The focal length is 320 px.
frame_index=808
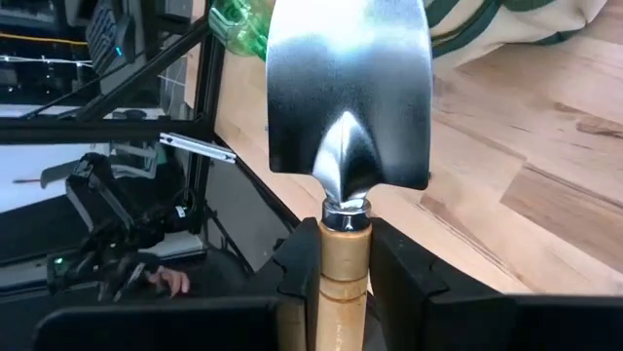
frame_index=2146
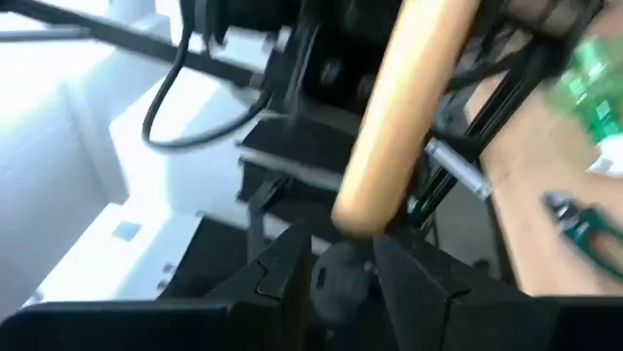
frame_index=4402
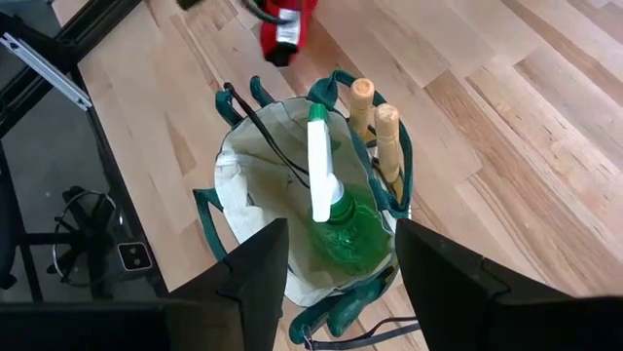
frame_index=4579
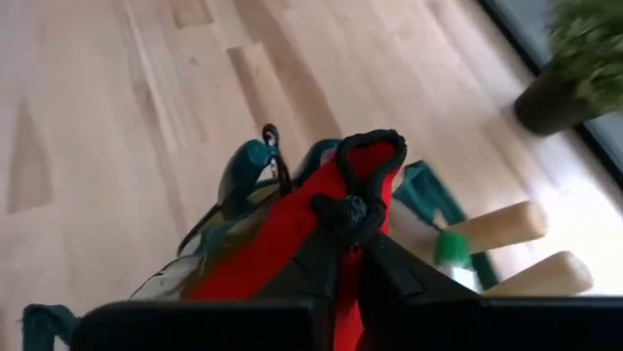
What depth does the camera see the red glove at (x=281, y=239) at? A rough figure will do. 11 centimeters.
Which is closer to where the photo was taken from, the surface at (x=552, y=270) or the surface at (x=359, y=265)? The surface at (x=359, y=265).
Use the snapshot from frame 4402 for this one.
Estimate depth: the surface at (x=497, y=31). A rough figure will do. 37 centimeters.
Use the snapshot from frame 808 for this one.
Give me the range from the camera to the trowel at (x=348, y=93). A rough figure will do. 9 centimeters.
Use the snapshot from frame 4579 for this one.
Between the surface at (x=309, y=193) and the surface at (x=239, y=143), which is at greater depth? The surface at (x=239, y=143).
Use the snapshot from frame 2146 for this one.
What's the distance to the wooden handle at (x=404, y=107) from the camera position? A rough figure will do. 8 centimeters.
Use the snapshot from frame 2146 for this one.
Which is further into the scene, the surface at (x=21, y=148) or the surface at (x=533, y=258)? The surface at (x=21, y=148).
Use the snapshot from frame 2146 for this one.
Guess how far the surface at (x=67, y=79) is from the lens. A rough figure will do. 261 centimeters.
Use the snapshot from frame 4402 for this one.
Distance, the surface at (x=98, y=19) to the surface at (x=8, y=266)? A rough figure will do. 98 centimeters.
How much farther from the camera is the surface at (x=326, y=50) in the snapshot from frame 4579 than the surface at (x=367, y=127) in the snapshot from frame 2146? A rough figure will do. 31 centimeters.
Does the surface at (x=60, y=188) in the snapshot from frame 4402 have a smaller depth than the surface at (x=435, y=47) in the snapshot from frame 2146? Nope.
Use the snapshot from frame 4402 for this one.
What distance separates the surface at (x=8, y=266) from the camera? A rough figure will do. 105 centimeters.
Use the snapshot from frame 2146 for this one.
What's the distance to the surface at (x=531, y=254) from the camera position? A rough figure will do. 44 centimeters.
